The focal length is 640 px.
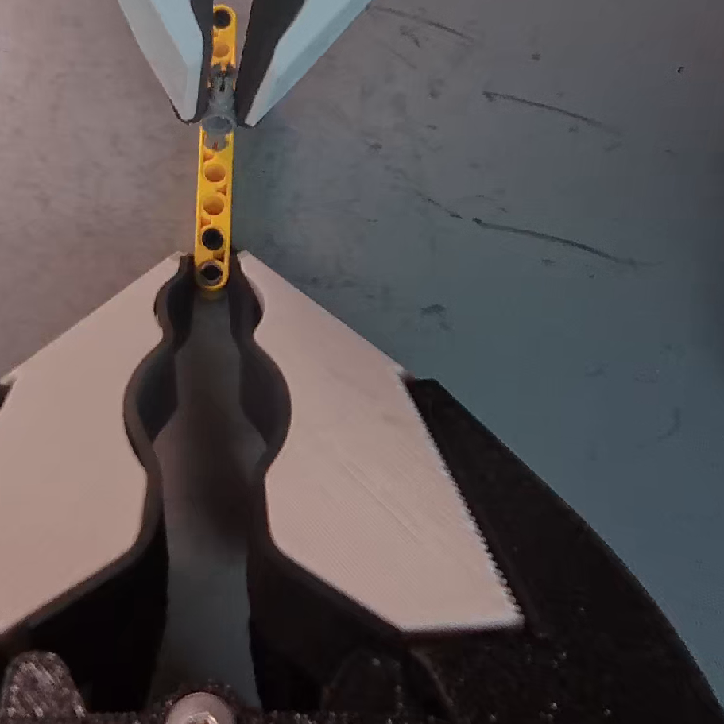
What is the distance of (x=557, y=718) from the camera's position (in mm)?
64

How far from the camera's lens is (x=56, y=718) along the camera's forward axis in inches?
1.99

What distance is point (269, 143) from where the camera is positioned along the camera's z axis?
0.160m

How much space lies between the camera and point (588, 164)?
18.5 cm

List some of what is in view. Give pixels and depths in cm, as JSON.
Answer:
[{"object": "yellow beam", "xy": [214, 204], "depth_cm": 14.2}, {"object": "desk", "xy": [571, 225], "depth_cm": 18.0}]

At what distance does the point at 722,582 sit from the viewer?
0.172m

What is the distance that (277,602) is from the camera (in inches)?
2.92

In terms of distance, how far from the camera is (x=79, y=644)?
0.064 meters

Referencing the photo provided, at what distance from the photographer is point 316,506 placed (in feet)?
0.258
